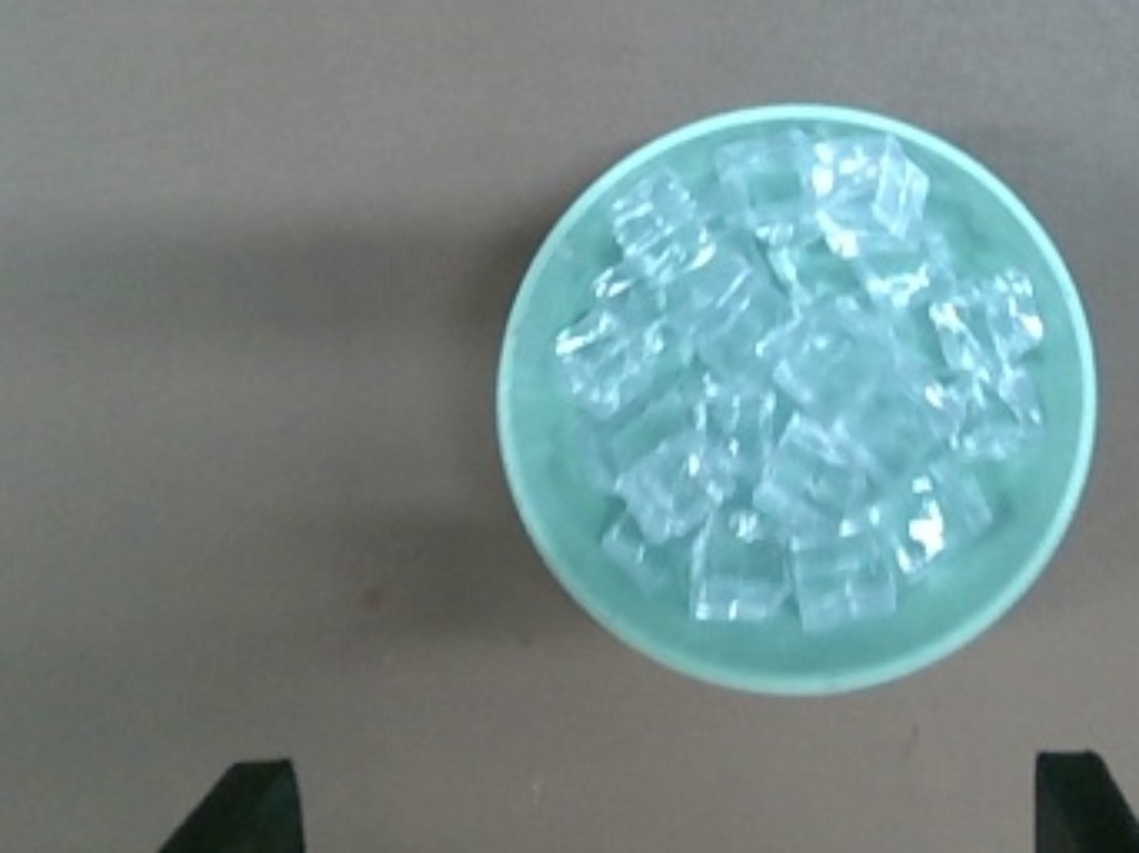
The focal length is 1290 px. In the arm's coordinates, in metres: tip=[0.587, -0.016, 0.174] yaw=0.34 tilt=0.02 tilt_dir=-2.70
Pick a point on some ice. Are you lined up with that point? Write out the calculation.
Ice: pixel (734, 584)
Spot straight below the gripper: (712, 497)
Gap right in the picture ~ 0.005 m
Gap up in the picture ~ -0.021 m
Picture right, in the arm's axes = (cos(yaw), sin(yaw)) = (cos(0.34), sin(0.34)) = (0.943, 0.333)
Picture up, in the arm's axes = (-sin(yaw), cos(yaw)) = (-0.333, 0.943)
Move = gap right * picture right + gap up * picture up = 0.005 * (0.943, 0.333) + (-0.021) * (-0.333, 0.943) = (0.012, -0.018) m
New position = tip + move = (0.587, -0.016) + (0.012, -0.018) = (0.599, -0.034) m
Distance to move = sqrt(0.012**2 + (-0.018)**2) = 0.022 m
Lined up (within 0.02 m)? 0.022 >= 0.02, so no
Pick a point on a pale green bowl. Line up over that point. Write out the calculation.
Pale green bowl: pixel (980, 578)
Spot straight below the gripper: (712, 497)
Gap right in the picture ~ 0.062 m
Gap up in the picture ~ -0.018 m
Picture right, in the arm's axes = (cos(yaw), sin(yaw)) = (cos(0.34), sin(0.34)) = (0.943, 0.333)
Picture up, in the arm's axes = (-sin(yaw), cos(yaw)) = (-0.333, 0.943)
Move = gap right * picture right + gap up * picture up = 0.062 * (0.943, 0.333) + (-0.018) * (-0.333, 0.943) = (0.064, 0.004) m
New position = tip + move = (0.587, -0.016) + (0.064, 0.004) = (0.651, -0.012) m
Distance to move = sqrt(0.064**2 + 0.004**2) = 0.064 m
Lined up already (within 0.02 m)? 0.064 >= 0.02, so no
